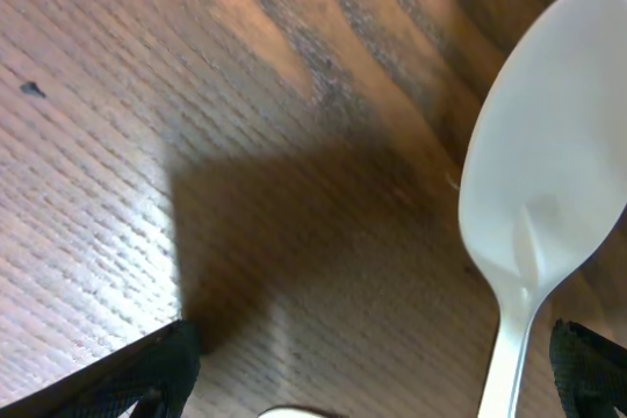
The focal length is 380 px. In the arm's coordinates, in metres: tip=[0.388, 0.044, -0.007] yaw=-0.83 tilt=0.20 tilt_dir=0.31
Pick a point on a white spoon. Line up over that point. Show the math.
White spoon: pixel (557, 146)
Going straight down, the gripper lands at: (365, 332)
Error right in the picture ≈ 0.040 m
Error up in the picture ≈ 0.050 m
Picture right, in the arm's axes = (cos(yaw), sin(yaw)) = (cos(-0.83), sin(-0.83)) = (0.675, -0.738)
Picture up, in the arm's axes = (-sin(yaw), cos(yaw)) = (0.738, 0.675)
Move = error right * picture right + error up * picture up = 0.040 * (0.675, -0.738) + 0.050 * (0.738, 0.675) = (0.064, 0.004) m
New position = tip + move = (0.388, 0.044) + (0.064, 0.004) = (0.452, 0.048) m
Length of the move = sqrt(0.064^2 + 0.004^2) = 0.064 m
Lined up before moving (within 0.02 m)? 0.064 >= 0.02, so no
